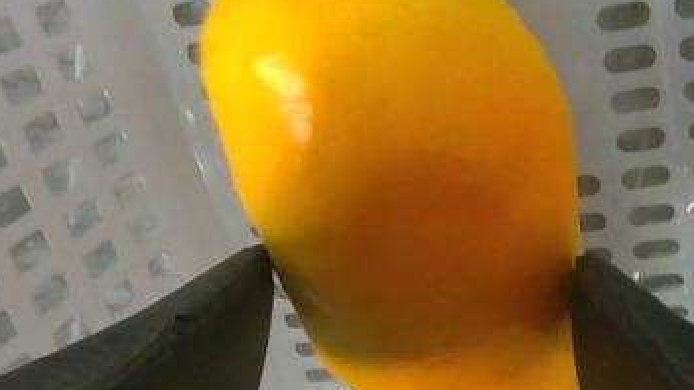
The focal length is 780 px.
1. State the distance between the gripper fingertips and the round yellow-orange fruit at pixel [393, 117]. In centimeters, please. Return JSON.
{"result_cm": 3.8}
